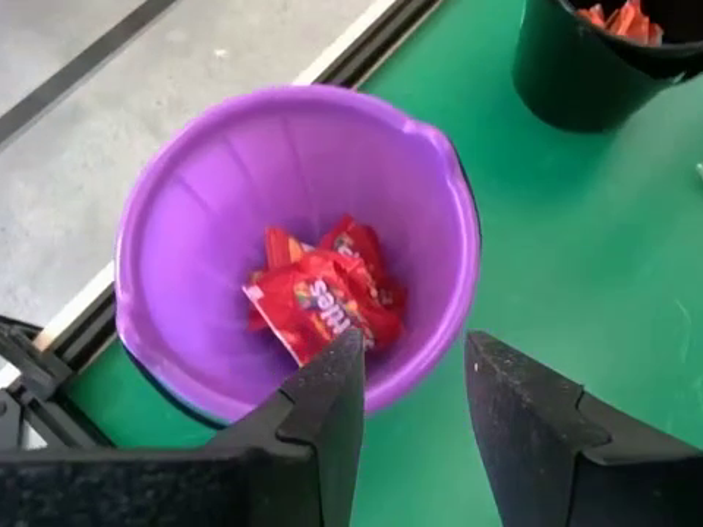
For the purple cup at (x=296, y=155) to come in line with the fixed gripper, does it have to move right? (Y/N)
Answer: Y
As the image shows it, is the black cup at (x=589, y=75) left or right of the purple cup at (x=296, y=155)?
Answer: right
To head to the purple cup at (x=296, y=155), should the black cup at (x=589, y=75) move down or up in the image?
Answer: down
